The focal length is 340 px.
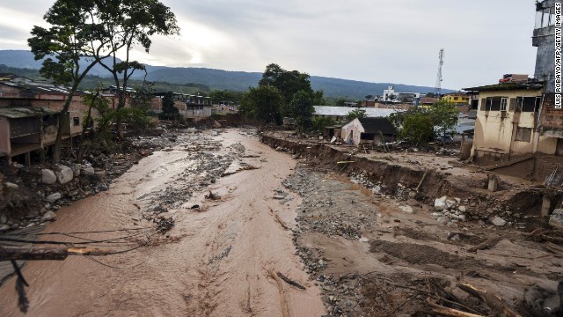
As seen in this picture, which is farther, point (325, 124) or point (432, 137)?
point (325, 124)

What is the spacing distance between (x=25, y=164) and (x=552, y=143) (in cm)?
2743

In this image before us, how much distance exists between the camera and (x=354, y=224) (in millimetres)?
15227

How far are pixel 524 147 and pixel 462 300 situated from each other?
49.0 ft

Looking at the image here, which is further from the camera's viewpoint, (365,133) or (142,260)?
(365,133)

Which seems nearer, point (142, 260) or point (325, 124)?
point (142, 260)

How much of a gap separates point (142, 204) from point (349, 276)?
12061 millimetres

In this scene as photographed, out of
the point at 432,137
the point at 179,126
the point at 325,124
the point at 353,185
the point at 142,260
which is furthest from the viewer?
the point at 179,126

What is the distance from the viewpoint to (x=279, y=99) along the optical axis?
5656cm

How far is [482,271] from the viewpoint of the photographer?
10461mm

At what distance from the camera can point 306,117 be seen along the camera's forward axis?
46.5m

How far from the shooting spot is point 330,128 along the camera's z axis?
134 ft

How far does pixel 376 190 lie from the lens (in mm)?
20375

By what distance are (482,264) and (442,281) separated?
2.61m

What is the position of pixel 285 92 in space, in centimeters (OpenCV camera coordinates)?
(75, -1247, 6500)

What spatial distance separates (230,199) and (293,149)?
18.3 metres

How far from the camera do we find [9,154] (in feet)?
51.8

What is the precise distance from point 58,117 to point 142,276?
53.2ft

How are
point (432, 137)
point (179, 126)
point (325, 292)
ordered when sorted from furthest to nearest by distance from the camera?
point (179, 126)
point (432, 137)
point (325, 292)

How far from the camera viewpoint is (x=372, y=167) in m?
22.8

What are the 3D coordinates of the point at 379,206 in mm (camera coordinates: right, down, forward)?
(5129, 2507, 17859)

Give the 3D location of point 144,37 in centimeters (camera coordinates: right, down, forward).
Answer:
(-1339, -1184, 3344)

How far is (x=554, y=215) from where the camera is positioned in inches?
514
